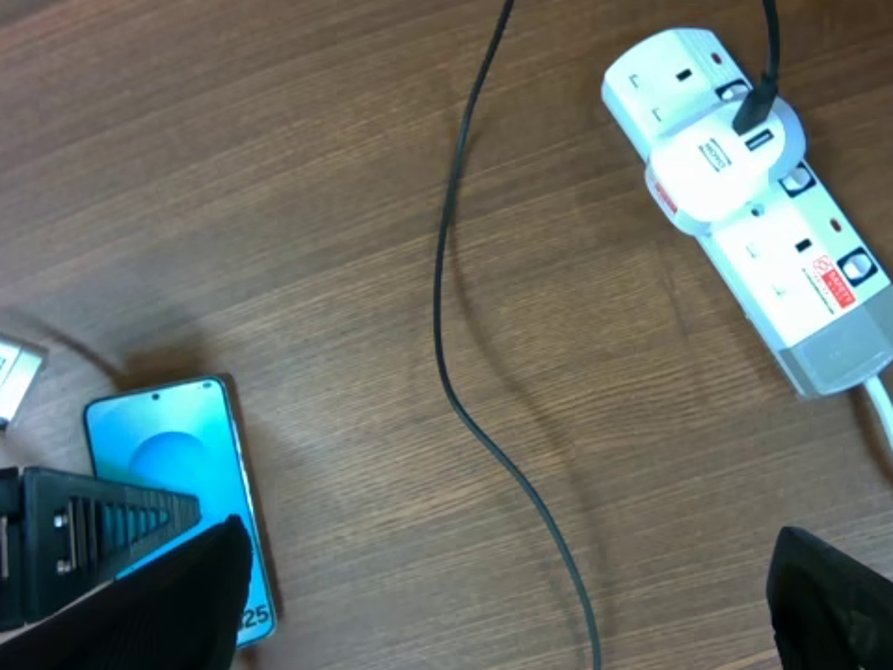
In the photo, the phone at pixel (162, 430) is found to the left of the gripper.
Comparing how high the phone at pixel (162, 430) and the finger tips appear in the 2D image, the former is higher.
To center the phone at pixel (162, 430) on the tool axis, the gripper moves 0.198 m left and 0.120 m down.
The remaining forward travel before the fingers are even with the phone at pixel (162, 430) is 0.213 m.
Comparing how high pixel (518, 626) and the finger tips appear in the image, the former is lower.
